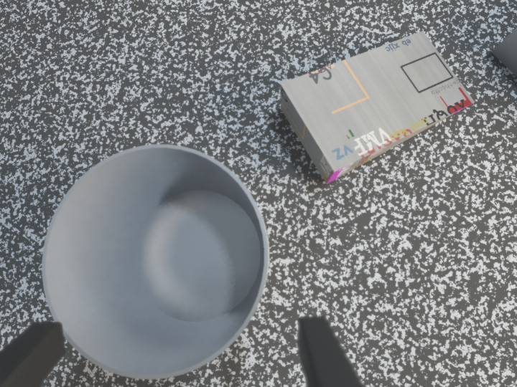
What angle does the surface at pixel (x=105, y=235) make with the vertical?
6°
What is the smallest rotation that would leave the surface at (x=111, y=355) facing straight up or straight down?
89°
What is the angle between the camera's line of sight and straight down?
10°
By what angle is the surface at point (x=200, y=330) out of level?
81°
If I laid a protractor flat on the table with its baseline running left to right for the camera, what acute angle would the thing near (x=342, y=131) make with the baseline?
29°
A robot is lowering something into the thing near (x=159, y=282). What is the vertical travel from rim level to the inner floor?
71 mm
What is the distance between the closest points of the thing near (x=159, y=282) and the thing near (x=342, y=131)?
47 mm
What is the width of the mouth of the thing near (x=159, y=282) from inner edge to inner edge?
93 mm
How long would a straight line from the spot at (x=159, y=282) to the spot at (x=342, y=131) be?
142 mm
